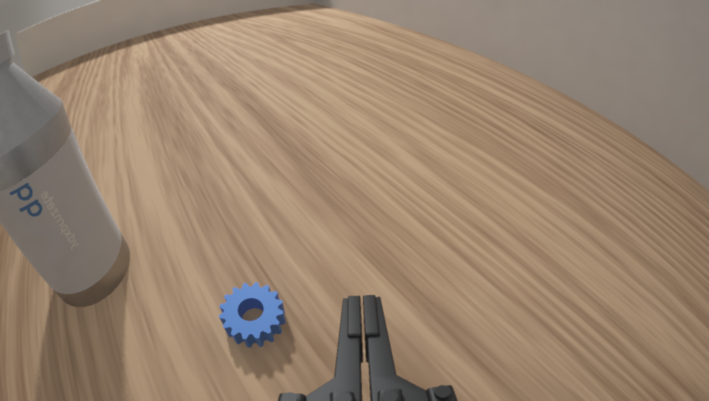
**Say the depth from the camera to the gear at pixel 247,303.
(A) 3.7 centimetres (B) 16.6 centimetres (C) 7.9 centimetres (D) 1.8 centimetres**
(B) 16.6 centimetres

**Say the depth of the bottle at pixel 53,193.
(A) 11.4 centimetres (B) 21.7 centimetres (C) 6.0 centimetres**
(A) 11.4 centimetres

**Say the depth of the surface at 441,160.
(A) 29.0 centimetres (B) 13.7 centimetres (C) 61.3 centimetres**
(A) 29.0 centimetres

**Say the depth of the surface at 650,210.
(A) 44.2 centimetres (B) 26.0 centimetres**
(B) 26.0 centimetres

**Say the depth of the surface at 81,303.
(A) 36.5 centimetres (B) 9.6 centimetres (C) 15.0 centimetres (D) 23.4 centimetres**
(C) 15.0 centimetres

